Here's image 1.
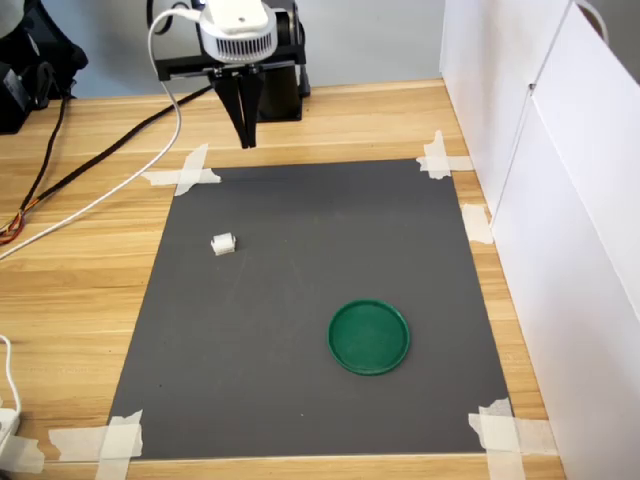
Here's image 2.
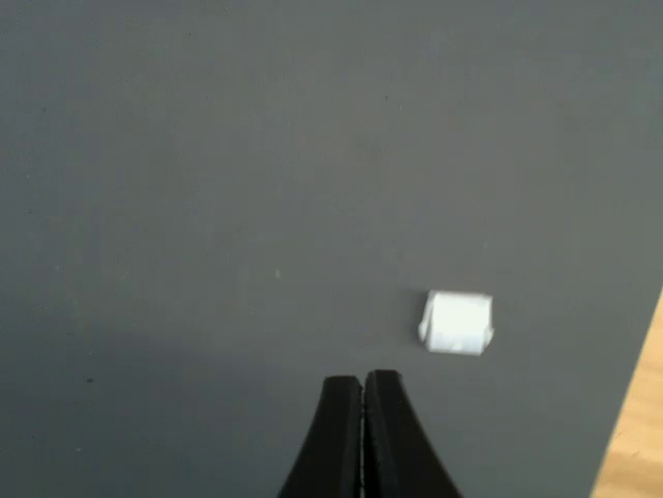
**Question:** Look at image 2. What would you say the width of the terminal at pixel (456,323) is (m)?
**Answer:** 0.029 m

